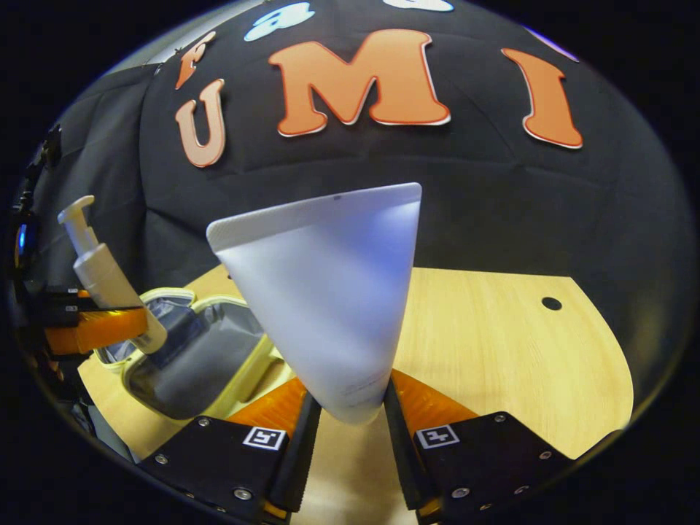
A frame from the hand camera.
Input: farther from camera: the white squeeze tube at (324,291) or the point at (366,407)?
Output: The point at (366,407) lies farther out.
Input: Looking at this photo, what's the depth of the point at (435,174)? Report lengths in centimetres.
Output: Roughly 41 centimetres.
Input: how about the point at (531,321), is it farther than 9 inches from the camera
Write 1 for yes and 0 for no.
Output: 1
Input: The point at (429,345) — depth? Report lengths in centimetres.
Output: The depth is 33 centimetres.
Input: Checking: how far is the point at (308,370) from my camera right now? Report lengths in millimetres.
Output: I'd say 83 millimetres.
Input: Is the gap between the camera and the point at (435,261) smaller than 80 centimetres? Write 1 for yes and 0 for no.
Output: 1
